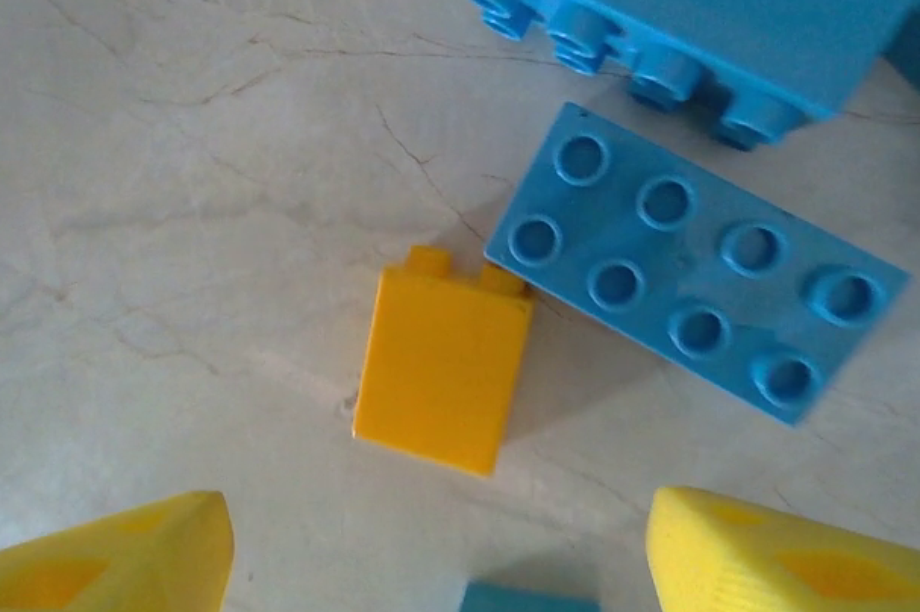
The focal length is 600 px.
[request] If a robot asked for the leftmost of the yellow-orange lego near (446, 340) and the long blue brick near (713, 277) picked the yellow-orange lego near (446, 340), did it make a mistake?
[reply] No.
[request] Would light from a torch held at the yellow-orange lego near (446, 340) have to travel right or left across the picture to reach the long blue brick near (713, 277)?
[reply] Right.
